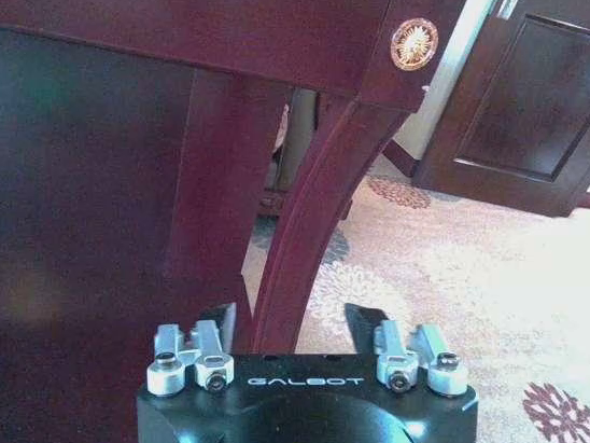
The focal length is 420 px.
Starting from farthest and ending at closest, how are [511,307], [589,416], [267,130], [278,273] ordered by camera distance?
[511,307] > [589,416] > [267,130] > [278,273]

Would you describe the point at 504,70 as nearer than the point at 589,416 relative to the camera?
No

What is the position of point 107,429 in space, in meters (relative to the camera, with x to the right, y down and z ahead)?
(-0.299, 0.332, 0.650)

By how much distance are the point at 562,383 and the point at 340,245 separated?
28.20 inches

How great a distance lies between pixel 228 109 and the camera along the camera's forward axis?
0.78 meters

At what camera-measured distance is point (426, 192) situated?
2026 mm

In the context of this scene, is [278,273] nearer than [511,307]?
Yes

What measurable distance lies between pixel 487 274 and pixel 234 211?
1048 mm

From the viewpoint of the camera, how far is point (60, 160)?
0.76m

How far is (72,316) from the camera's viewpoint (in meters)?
0.80

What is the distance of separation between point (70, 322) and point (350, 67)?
0.72 m

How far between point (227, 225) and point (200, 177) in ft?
0.44

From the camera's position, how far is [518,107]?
6.173 ft

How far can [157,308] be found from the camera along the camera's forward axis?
0.88 m

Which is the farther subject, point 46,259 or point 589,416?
point 589,416

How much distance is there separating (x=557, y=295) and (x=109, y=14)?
1686 millimetres

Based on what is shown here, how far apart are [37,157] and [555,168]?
216.0cm

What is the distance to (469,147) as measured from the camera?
1.97 metres

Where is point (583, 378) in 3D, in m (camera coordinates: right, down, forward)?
(0.788, 0.432, 1.193)

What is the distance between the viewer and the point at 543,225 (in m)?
2.05

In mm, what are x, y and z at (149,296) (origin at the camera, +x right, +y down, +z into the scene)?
(-317, 164, 897)

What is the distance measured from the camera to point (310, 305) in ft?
3.73

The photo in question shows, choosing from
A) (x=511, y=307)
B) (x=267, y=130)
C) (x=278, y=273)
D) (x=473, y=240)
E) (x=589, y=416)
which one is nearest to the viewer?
(x=278, y=273)
